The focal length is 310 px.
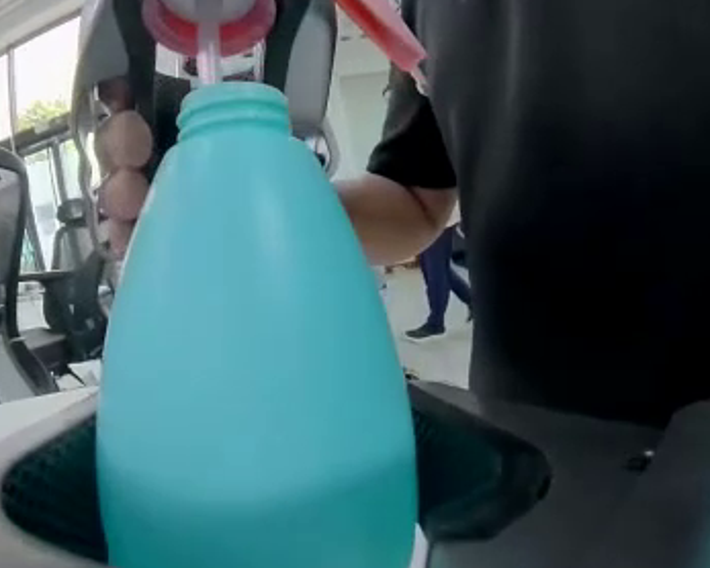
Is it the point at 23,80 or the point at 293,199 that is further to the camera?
the point at 23,80

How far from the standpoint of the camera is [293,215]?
78mm

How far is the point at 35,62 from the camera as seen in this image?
2.28m

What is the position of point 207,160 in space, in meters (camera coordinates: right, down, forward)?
(-0.040, -0.034, 0.074)

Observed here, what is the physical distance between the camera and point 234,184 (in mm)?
73

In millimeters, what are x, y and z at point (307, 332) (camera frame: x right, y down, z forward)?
(-10, 11, 70)

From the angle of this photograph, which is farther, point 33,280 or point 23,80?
point 23,80

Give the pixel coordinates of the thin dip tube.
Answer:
(209,58)

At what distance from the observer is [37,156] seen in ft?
9.25

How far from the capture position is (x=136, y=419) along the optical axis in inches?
2.30

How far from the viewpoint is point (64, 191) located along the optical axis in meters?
3.11

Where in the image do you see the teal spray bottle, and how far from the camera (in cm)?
(256, 454), 6.0 cm

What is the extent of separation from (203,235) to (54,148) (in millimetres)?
5507

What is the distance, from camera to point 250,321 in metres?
0.07

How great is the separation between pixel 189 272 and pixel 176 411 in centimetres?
3.2

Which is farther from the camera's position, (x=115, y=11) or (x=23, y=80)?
(x=23, y=80)

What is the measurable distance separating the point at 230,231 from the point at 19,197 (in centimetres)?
80.4

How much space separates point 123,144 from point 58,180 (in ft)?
17.64

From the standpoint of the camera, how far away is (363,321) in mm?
81
